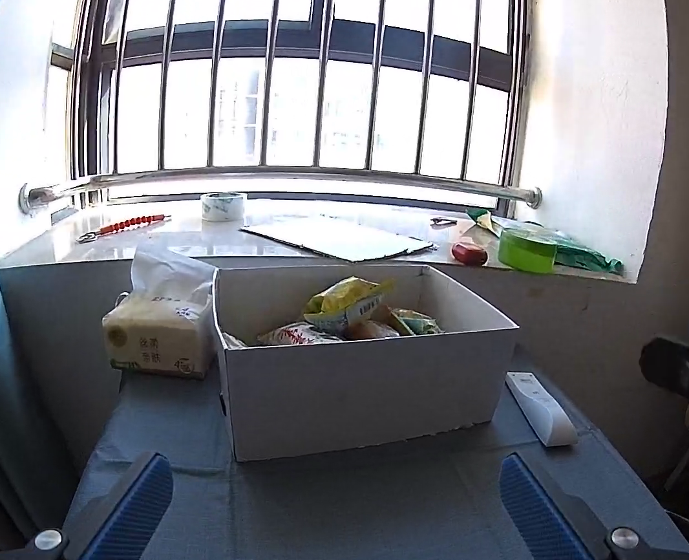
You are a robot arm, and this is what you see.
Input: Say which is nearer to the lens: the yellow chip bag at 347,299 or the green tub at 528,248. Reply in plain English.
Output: It's the yellow chip bag.
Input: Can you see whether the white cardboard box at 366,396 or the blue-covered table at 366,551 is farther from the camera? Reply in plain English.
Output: It's the white cardboard box.
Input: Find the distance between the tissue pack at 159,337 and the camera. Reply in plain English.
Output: It's about 16.9 inches away.
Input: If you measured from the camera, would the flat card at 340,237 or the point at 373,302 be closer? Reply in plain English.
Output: The point at 373,302 is closer.
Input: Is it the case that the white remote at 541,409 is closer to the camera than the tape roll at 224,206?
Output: yes
